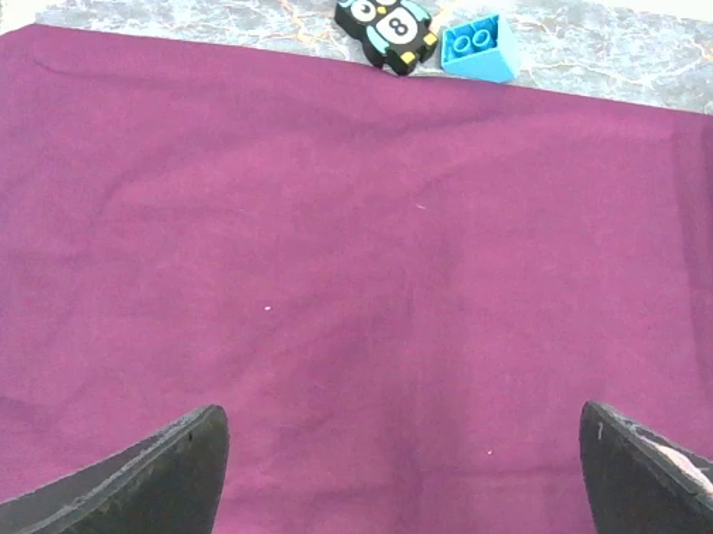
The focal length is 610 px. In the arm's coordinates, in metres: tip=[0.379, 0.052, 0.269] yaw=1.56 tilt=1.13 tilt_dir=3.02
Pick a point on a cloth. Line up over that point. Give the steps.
Cloth: pixel (367, 254)
Spot straight below the gripper: (318, 462)
Offset right in the image ≈ 0.029 m
Offset up in the image ≈ 0.140 m
Image right, in the arm's axes = (cos(yaw), sin(yaw)) = (cos(1.56), sin(1.56)) = (0.011, 1.000)
Image up, in the arm's axes = (-sin(yaw), cos(yaw)) = (-1.000, 0.011)
Move = offset right × image right + offset up × image up = 0.029 × (0.011, 1.000) + 0.140 × (-1.000, 0.011) = (-0.140, 0.031) m
Goal = tip + move = (0.379, 0.052) + (-0.140, 0.031) = (0.239, 0.083) m
Distance to move = √((-0.140)² + 0.031²) = 0.143 m
Lined up to begin with (within 0.02 m)? 0.143 ≥ 0.02, so no
